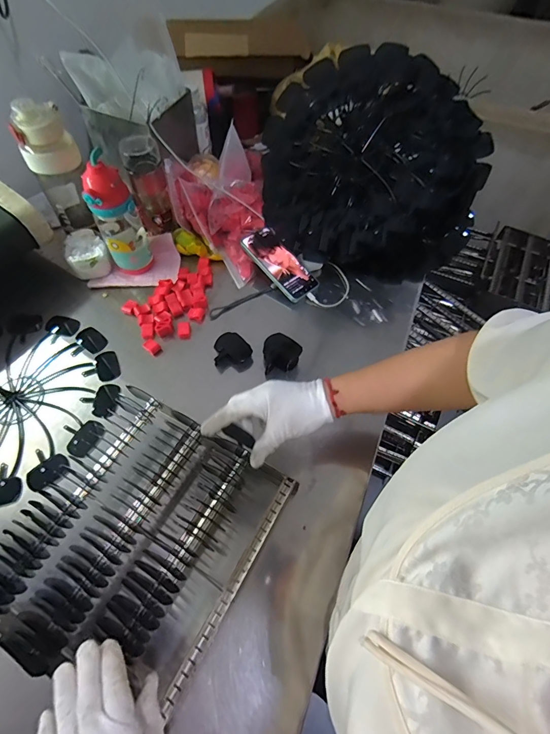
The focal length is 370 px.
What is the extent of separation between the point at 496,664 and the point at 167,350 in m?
0.584

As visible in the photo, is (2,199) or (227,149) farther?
(227,149)

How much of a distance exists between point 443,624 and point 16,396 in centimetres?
65.8

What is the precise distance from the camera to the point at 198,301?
682 mm

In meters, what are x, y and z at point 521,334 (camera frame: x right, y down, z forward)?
(0.226, -0.030, 0.337)

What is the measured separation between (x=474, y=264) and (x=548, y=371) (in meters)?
1.090

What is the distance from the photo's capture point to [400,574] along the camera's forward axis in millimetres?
248

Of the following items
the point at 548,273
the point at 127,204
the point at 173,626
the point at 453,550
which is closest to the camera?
the point at 453,550

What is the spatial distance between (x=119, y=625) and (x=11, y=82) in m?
0.993

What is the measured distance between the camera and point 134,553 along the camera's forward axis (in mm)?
534

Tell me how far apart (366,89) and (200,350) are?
576 mm

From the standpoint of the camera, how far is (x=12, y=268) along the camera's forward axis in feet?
2.167

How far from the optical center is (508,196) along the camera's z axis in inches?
53.37

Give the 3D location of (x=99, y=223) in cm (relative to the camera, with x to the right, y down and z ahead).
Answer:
(-30.7, -25.2, 64.5)

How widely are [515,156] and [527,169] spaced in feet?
0.285

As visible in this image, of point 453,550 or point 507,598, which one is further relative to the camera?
point 453,550

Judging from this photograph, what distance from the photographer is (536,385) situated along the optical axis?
9.66 inches

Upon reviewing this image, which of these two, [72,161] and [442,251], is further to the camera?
[442,251]

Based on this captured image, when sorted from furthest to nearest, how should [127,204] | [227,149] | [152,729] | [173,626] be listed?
[227,149]
[127,204]
[173,626]
[152,729]

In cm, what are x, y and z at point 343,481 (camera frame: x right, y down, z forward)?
(12.7, 21.3, 68.2)

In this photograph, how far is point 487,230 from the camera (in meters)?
1.190

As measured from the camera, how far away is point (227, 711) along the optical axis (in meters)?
0.416

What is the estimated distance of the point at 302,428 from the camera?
0.440m
